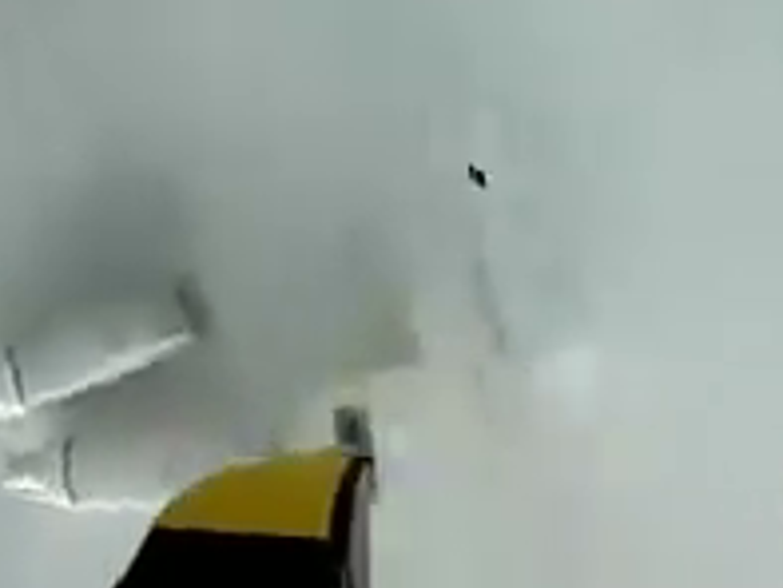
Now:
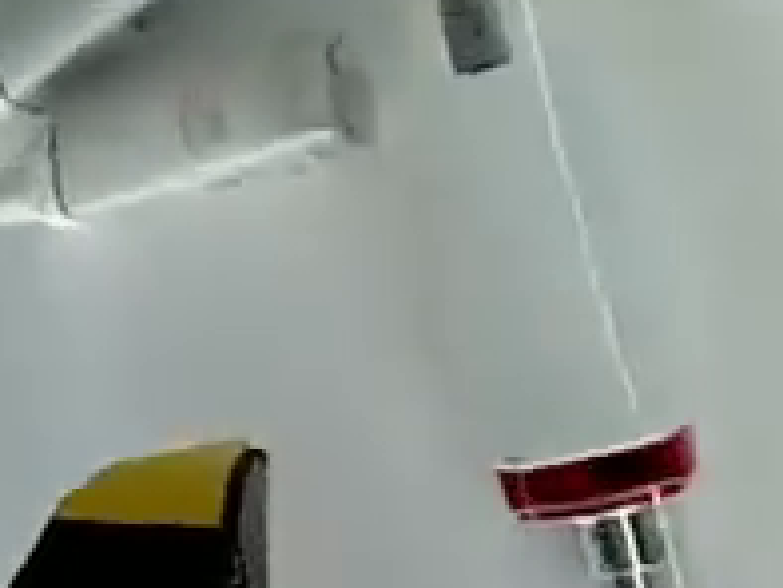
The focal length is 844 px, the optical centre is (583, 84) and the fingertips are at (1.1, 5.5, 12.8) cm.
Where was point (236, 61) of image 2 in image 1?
[206, 439]
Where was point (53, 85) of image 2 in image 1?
[64, 408]
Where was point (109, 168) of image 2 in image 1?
[109, 483]
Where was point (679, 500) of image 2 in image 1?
out of view
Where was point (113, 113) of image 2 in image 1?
[112, 448]
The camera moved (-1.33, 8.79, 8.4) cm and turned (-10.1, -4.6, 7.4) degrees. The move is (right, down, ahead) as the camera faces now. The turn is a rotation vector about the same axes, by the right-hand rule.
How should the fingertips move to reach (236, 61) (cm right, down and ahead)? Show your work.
Same point in image 1: (206, 439)
Lens distortion: too large to triangulate
Estimated depth ≈ 17.2 cm
Right of the camera ≈ -7.5 cm
Down from the camera ≈ -0.5 cm
From the fingertips = (right, down, depth) − fingertips = (-7.5, -0.5, 17.2) − (1.1, 5.5, 12.8) = (-8.6, -6.0, 4.4) cm
Between the fingers? no
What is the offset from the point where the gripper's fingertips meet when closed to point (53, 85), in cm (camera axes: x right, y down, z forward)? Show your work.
Same point in image 1: (64, 408)
Lens distortion: too large to triangulate
Estimated depth ≈ 18.3 cm
Right of the camera ≈ -13.4 cm
Down from the camera ≈ 0.0 cm
From the fingertips = (right, down, depth) − fingertips = (-13.4, 0.0, 18.3) − (1.1, 5.5, 12.8) = (-14.5, -5.5, 5.5) cm
Between the fingers? no
